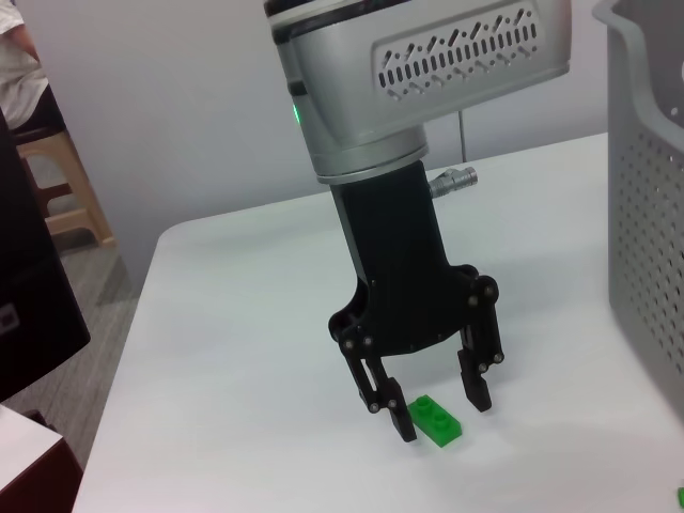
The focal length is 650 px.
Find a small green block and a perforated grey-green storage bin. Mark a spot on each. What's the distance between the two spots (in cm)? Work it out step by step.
Small green block: pixel (431, 417), depth: about 37.0 cm
Perforated grey-green storage bin: pixel (661, 241), depth: about 32.0 cm
Difference across the image: about 14.5 cm
Depth difference = 37.0 - 32.0 = 5.0 cm
Straight-line distance = sqrt(difference across the image^2 + depth difference^2) = sqrt(14.5^2 + 5.0^2) = 15.3 cm
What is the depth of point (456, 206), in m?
0.587
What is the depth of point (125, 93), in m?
0.625
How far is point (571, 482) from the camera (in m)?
0.327
